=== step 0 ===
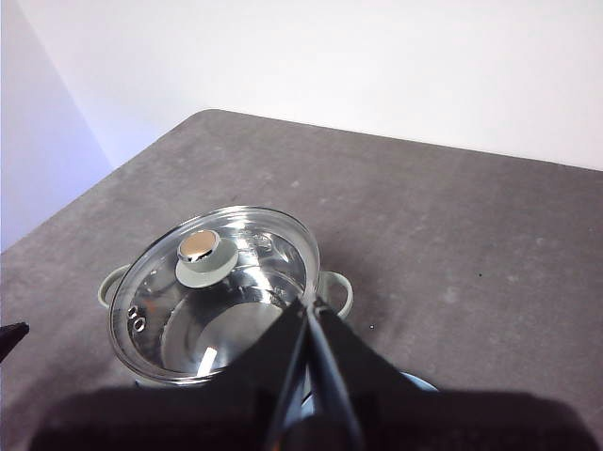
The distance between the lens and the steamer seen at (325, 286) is 46 cm.
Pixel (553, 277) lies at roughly 56 cm from the camera.
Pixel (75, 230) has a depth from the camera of 81 cm.
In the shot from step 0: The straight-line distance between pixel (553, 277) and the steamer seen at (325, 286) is 32 cm.
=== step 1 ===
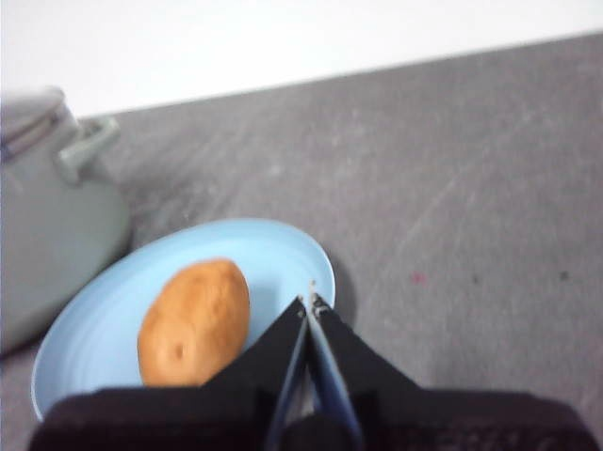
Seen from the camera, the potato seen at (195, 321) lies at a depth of 24 cm.
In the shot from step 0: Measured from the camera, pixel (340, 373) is 8 cm away.
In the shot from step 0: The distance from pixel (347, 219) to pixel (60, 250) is 52 cm.
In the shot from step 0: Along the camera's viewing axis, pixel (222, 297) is 59 cm out.
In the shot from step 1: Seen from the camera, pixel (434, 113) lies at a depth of 51 cm.
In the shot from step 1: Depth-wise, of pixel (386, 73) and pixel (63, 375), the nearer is pixel (63, 375).
